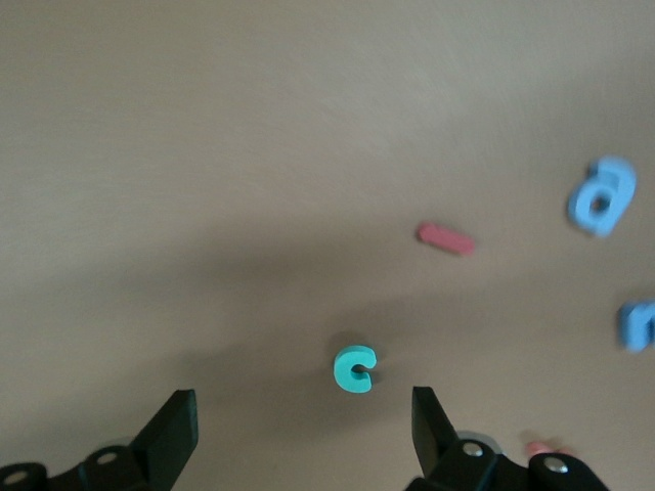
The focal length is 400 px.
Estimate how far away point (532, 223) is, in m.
0.206
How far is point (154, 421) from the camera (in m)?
0.125
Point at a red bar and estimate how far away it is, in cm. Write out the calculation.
Location: (445, 238)
Endpoints: (417, 229), (474, 249)
Span in the image = √((474 − 417)² + (249 − 229)²) = 60 px
True span ≈ 3.2 cm
Depth = focal length × true span / span in the image = 400 × 3.2 / 60 = 21.3 cm
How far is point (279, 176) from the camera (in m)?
0.203
